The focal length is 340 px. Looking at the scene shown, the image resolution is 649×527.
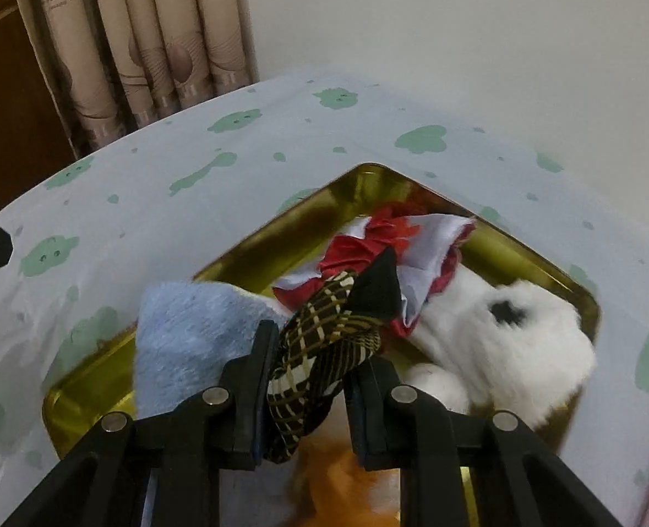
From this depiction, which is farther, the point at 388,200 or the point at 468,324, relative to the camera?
the point at 388,200

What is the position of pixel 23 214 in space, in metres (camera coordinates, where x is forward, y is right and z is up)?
(0.245, -0.310, 0.045)

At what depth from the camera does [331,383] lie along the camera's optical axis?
0.087 meters

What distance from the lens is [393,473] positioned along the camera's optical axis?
0.103 metres

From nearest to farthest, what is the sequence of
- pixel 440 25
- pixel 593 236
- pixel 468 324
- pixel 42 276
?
pixel 468 324 < pixel 42 276 < pixel 593 236 < pixel 440 25

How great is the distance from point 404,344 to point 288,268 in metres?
0.082

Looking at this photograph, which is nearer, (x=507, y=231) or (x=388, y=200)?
(x=388, y=200)

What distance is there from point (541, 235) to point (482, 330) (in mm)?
165

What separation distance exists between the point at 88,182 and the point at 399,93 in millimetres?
376

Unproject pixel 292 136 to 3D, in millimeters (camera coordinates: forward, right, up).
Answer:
(313, -30, 123)

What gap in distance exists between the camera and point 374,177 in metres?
0.211

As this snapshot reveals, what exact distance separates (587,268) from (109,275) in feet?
1.185

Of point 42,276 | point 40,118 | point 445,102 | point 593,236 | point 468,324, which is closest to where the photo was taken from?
point 468,324

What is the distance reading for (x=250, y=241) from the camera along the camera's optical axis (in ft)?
0.550

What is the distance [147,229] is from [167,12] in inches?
20.71

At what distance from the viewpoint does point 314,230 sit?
205 millimetres

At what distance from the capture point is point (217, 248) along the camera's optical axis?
228mm

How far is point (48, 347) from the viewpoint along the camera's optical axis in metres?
0.161

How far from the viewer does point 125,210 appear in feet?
0.823

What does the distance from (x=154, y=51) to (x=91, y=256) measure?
0.526 meters

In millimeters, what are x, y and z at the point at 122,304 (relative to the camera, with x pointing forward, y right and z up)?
(188, -128, -28)

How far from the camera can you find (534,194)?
0.267 metres

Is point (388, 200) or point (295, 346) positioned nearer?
point (295, 346)
